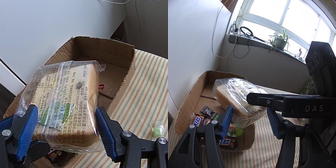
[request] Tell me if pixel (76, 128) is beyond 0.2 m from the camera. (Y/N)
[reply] N
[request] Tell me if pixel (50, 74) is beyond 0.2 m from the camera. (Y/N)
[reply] N
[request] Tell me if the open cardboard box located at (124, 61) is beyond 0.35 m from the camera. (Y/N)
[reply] N
